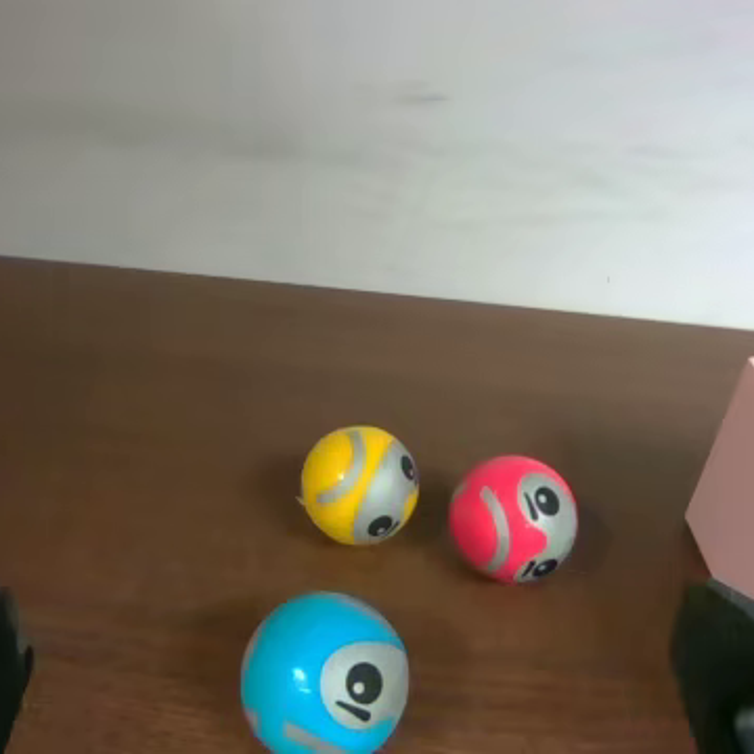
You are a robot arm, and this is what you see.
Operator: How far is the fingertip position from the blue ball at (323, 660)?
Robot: roughly 13.9 cm
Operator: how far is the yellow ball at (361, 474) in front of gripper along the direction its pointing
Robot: roughly 19.8 cm
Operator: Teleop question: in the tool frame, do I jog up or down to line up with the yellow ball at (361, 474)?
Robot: down
